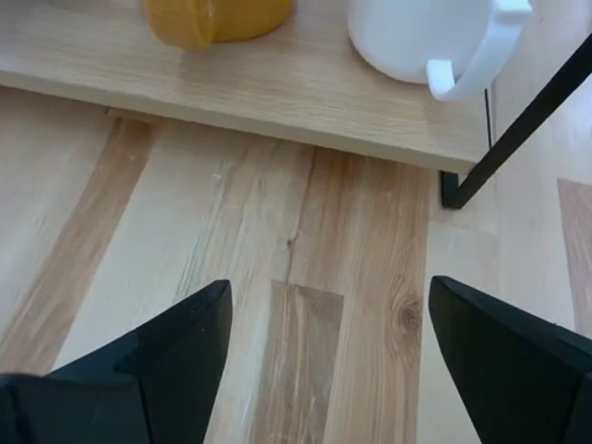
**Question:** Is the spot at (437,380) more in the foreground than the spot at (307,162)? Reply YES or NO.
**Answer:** YES

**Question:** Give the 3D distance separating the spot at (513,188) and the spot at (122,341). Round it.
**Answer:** 26 cm

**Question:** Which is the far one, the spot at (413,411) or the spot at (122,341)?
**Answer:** the spot at (413,411)

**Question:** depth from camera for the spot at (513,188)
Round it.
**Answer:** 26 cm

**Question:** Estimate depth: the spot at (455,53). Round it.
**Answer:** 20 cm

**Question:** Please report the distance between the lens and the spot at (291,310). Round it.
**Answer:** 21 cm

